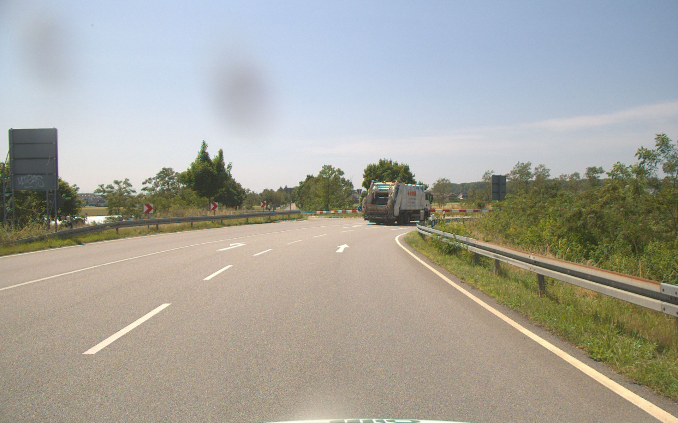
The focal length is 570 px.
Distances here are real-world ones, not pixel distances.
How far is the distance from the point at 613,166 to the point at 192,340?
56.5 feet

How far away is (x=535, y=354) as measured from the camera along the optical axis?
6.15m

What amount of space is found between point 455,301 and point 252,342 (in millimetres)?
4105

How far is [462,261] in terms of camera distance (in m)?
14.7

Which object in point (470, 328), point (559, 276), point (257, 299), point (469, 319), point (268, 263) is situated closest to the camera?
point (470, 328)

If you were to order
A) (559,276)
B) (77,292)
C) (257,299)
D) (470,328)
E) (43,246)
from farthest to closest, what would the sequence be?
(43,246) → (77,292) → (257,299) → (559,276) → (470,328)

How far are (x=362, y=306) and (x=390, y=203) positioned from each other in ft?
126

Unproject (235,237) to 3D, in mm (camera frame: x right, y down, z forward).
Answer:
(-5453, 1383, 28363)

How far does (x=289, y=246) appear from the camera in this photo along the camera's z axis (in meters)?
22.2

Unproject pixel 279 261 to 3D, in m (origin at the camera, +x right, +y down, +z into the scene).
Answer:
(-1.81, 1.43, 15.91)

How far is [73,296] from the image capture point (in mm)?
9436

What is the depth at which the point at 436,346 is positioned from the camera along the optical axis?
6.43m

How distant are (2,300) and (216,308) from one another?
3.66m

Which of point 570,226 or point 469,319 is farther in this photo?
point 570,226

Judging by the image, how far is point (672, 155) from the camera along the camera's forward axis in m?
17.5

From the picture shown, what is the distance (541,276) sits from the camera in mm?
9784

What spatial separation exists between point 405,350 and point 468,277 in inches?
259

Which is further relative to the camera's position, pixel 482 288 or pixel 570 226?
pixel 570 226

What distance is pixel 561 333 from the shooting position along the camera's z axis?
23.4 ft

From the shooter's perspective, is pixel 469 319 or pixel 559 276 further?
pixel 559 276

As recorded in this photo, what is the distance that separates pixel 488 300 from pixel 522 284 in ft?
4.29

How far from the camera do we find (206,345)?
640cm

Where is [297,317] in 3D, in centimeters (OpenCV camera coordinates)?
(-66, 146, 796)
